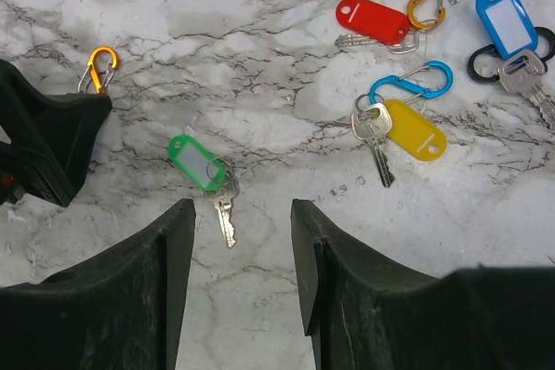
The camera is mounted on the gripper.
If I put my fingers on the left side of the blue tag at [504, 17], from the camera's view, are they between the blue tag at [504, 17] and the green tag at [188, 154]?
yes
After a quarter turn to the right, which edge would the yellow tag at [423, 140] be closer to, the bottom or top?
bottom
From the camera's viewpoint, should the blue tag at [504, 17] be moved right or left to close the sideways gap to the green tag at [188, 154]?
left
